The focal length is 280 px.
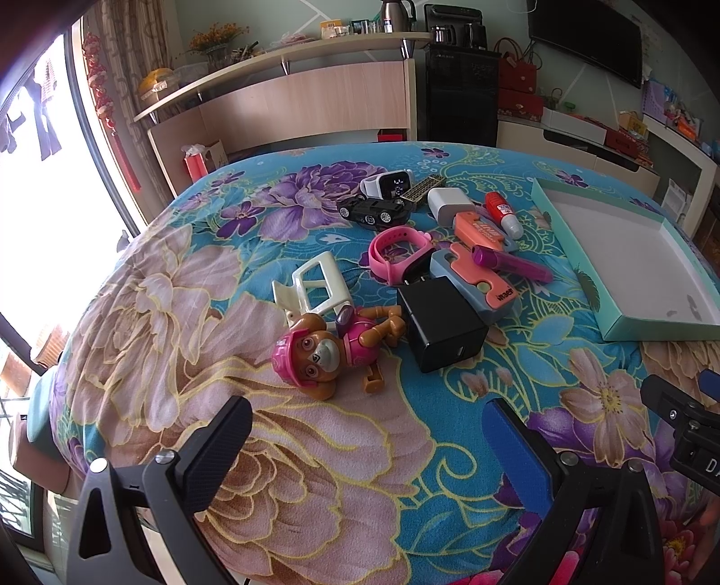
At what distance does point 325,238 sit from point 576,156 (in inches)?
63.03

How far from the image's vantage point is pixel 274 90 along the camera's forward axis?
1054 mm

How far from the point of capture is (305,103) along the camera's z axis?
1.13 m

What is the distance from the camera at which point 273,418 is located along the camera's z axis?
0.506 ft

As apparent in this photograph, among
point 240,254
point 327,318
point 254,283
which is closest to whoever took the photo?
point 327,318

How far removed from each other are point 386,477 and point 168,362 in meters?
0.19

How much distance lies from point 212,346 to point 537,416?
231 millimetres

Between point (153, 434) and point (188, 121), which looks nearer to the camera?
point (153, 434)

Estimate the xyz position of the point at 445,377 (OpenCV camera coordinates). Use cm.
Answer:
(4.9, 3.6, 16.1)

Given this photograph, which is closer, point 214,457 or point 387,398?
point 214,457

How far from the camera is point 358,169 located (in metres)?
0.36

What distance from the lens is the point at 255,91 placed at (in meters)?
1.05

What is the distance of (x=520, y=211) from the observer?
27.8 cm

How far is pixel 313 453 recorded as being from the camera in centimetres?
13.9

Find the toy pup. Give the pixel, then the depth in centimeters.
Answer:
(328, 351), 14.5 centimeters

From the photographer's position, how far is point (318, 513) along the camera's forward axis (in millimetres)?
117

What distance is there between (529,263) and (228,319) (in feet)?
0.81

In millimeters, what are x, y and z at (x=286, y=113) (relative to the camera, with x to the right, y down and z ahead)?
(-431, -1121, 1169)
